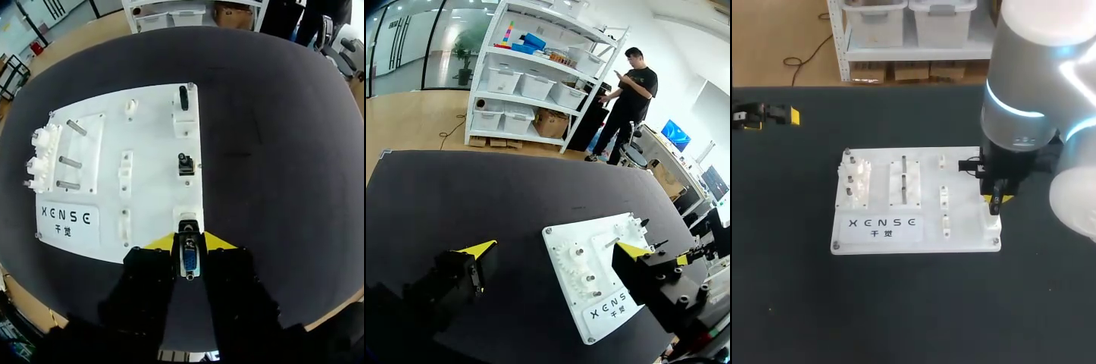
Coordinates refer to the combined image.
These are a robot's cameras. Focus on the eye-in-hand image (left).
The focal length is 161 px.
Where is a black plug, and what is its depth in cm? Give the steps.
Location: (186, 163)
Edge pixels: (186, 155), (186, 175)
Size in the image = 175 − 155 = 20 px
Physical size ≈ 2.1 cm
Distance = focal length × physical size / size in the image = 161 × 2.1 / 20 = 16.9 cm
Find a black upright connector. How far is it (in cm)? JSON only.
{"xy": [184, 96], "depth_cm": 16.0}
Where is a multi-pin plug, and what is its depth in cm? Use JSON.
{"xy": [188, 257], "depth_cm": 11.3}
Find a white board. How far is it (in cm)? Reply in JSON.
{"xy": [153, 137], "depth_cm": 19.8}
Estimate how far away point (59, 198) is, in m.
0.180
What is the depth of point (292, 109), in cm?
22.0
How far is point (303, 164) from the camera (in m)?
0.205
